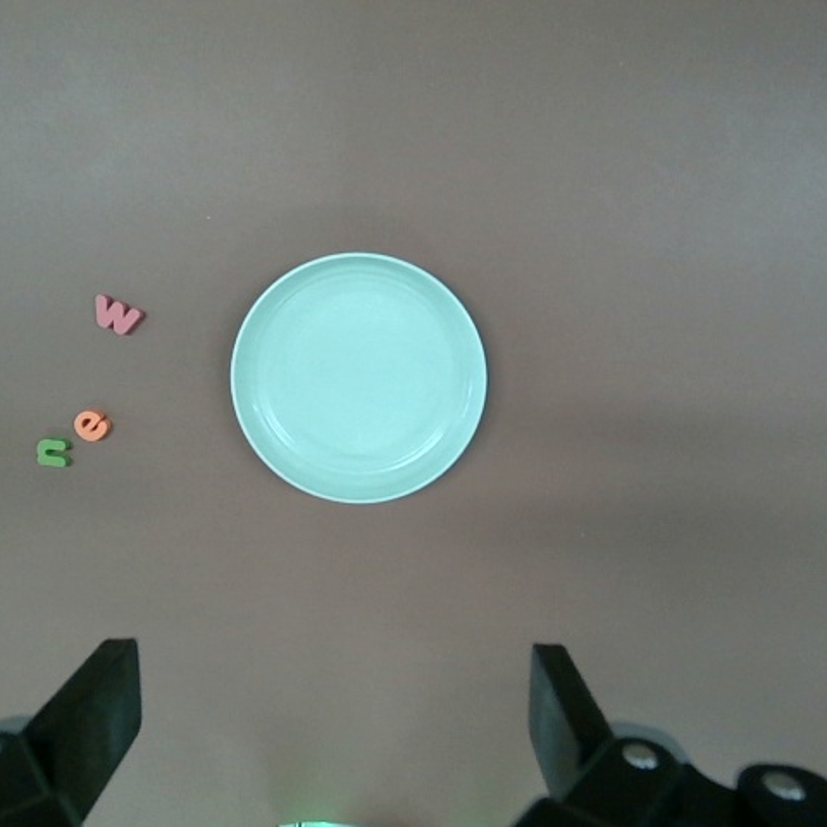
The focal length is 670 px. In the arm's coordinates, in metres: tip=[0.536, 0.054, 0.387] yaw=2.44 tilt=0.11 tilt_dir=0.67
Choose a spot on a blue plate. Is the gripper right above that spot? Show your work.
Blue plate: pixel (359, 371)
Where the gripper would land: (376, 385)
Offset right in the picture: about -0.014 m
Offset up in the picture: about 0.012 m
Picture right, in the arm's axes = (cos(yaw), sin(yaw)) = (cos(2.44), sin(2.44)) = (-0.764, 0.645)
Picture up, in the arm's axes = (-sin(yaw), cos(yaw)) = (-0.645, -0.764)
Move = offset right * picture right + offset up * picture up = -0.014 * (-0.764, 0.645) + 0.012 * (-0.645, -0.764) = (0.003, -0.018) m
Goal = tip + move = (0.536, 0.054) + (0.003, -0.018) = (0.539, 0.036) m
Length of the move = sqrt(0.003^2 + (-0.018)^2) = 0.018 m
Lined up (within 0.02 m)? 0.018 < 0.02, so yes
